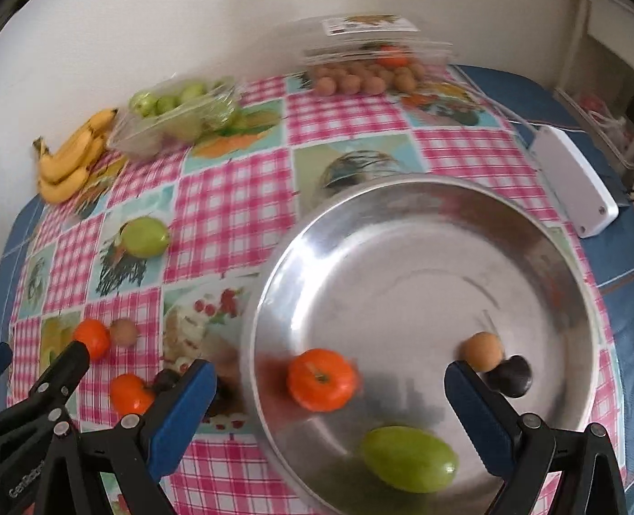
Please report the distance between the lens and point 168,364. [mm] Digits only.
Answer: 182
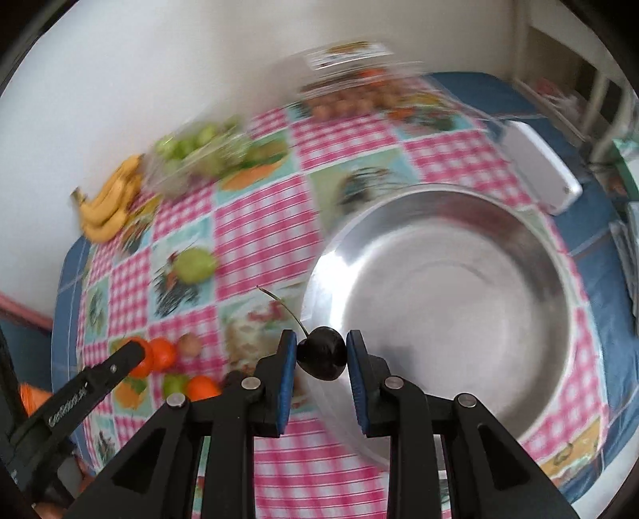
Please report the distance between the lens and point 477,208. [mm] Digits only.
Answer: 181
